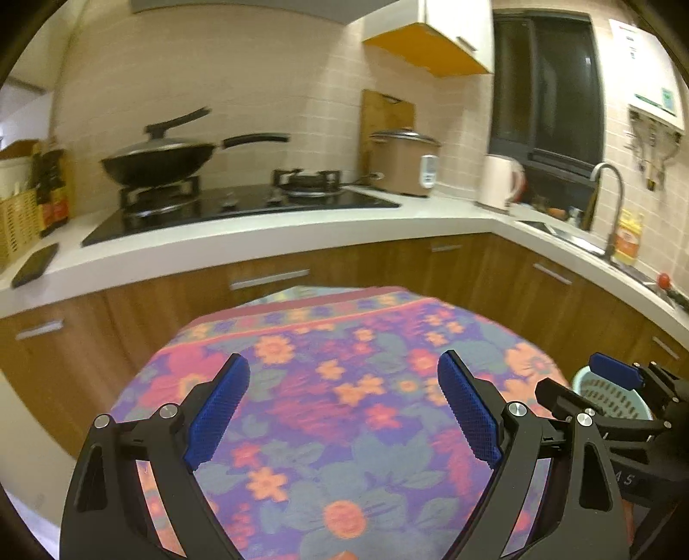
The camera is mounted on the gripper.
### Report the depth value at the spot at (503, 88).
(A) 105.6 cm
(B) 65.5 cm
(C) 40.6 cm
(A)

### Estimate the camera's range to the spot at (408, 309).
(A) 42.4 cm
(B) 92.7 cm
(A)

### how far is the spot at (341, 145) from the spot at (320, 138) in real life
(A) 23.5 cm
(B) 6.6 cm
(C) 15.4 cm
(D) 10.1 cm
(D)

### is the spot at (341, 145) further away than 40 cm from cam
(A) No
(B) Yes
(B)

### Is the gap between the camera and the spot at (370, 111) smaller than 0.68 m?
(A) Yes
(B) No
(B)

